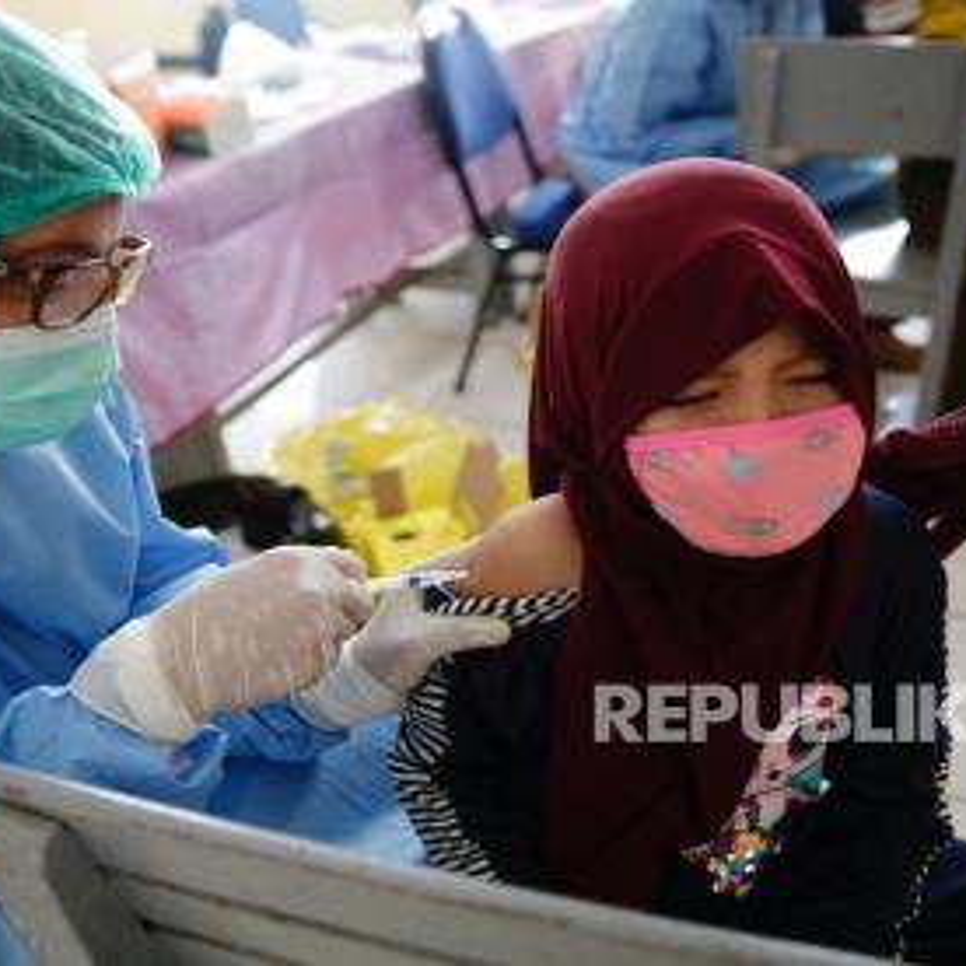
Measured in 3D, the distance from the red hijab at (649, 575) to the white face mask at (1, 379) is 35.0 cm.
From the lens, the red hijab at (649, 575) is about 60.2 cm away.
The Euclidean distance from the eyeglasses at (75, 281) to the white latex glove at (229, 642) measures 21.3 cm.
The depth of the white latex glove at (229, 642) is 57.6 cm.
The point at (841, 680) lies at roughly 63.5 cm from the camera.
